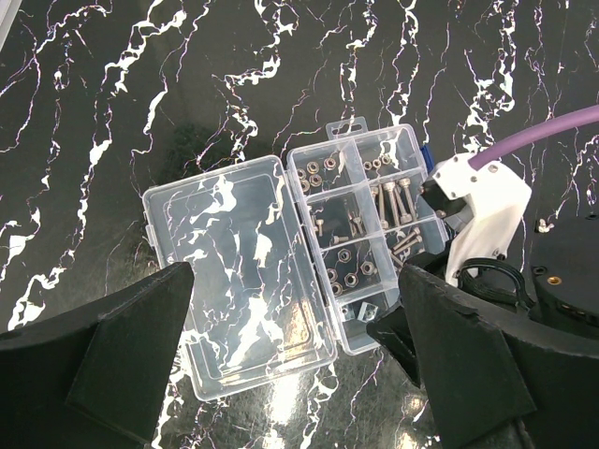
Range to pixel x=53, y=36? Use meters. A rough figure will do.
approximately 0.35 m

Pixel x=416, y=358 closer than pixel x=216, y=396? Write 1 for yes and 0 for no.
1

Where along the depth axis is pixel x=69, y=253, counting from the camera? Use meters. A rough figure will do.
approximately 0.33 m

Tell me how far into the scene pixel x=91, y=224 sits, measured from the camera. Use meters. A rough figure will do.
approximately 0.34 m

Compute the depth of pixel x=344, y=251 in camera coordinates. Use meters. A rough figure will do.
approximately 0.37 m

